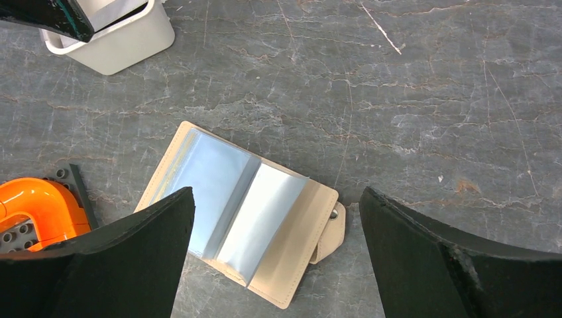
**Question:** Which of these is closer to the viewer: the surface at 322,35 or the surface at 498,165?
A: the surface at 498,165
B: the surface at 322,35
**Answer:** A

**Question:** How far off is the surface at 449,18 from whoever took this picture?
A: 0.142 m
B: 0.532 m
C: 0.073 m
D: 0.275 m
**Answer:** D

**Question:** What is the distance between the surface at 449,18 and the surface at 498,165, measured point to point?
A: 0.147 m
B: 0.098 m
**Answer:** A

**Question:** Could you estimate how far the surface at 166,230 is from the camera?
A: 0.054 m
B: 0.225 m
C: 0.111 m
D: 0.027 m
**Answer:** C

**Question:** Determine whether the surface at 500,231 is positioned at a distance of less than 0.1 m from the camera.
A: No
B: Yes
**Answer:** A

